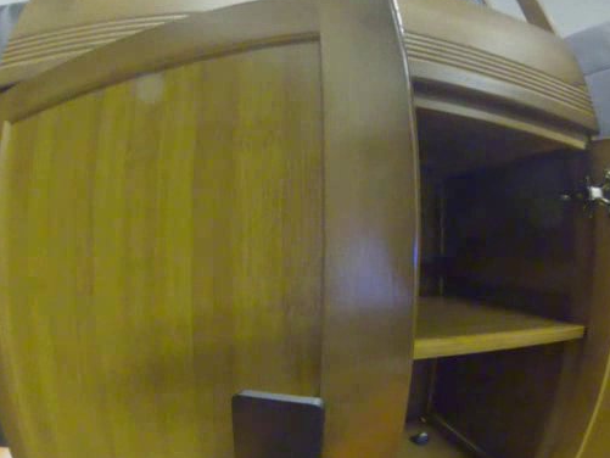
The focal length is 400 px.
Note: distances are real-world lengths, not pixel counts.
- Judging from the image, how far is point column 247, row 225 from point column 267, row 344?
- 5 centimetres
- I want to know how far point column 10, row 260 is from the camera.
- 17 centimetres
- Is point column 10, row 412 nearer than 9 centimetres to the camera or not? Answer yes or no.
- No
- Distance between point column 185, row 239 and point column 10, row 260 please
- 11 centimetres
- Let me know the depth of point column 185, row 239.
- 15 centimetres
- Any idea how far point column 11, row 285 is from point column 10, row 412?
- 9 centimetres
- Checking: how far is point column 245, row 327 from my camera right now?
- 15 centimetres
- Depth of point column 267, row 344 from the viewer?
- 15 centimetres
